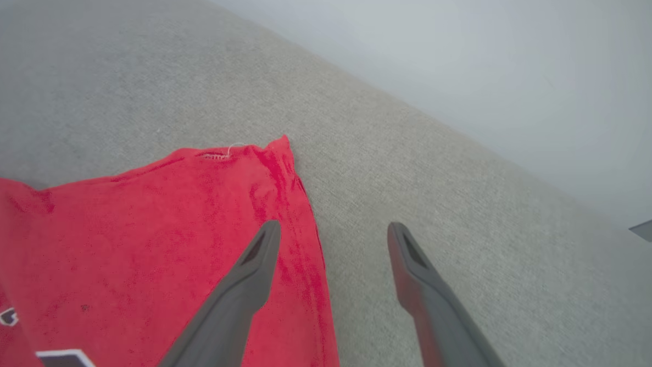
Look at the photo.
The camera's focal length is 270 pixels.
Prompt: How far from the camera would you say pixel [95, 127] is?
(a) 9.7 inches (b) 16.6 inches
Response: a

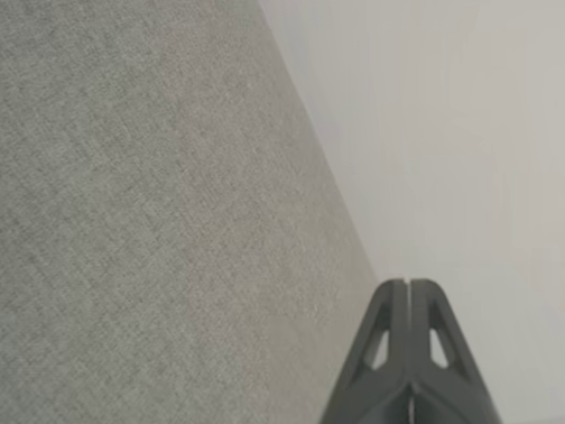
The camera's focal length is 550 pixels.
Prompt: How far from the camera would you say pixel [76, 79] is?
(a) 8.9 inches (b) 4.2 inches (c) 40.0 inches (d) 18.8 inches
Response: a

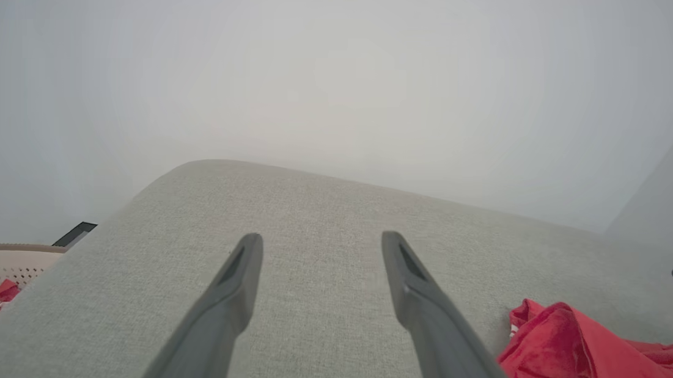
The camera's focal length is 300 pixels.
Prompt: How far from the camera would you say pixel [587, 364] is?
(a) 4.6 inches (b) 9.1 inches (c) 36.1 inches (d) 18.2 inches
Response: b

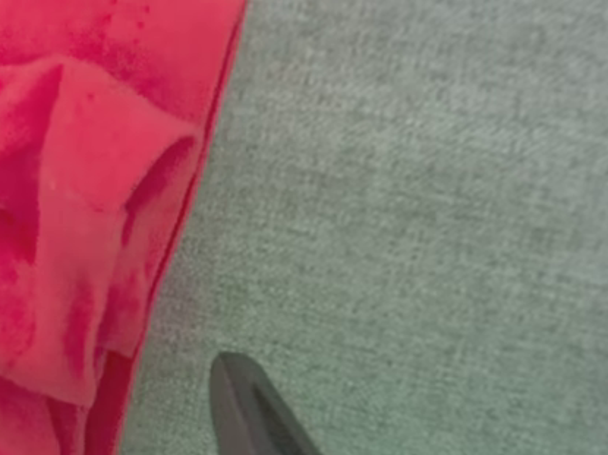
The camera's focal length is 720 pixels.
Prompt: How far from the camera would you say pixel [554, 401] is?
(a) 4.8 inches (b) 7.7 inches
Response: a

